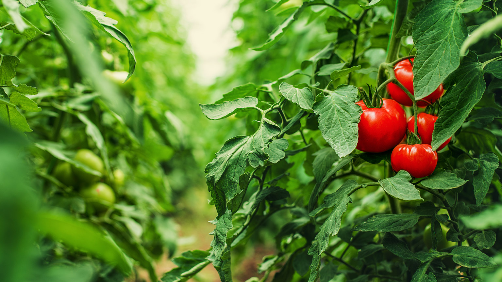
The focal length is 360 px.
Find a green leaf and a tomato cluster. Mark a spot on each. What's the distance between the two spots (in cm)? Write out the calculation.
Green leaf: at (329, 226), depth ≈ 40.0 cm
Tomato cluster: at (395, 126), depth ≈ 43.7 cm
Offset across the image ≈ 14.5 cm
Depth offset = 43.7 − 40.0 = 3.7 cm
Straight-line distance = √(offset across the image² + depth offset²) = √(14.5² + 3.7²) = 15.0 cm
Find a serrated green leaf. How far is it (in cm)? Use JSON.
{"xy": [458, 99], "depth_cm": 40.5}
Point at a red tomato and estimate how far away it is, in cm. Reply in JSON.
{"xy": [408, 84], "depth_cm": 44.8}
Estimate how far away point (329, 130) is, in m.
0.41
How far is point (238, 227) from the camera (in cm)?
52.1
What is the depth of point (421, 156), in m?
0.41
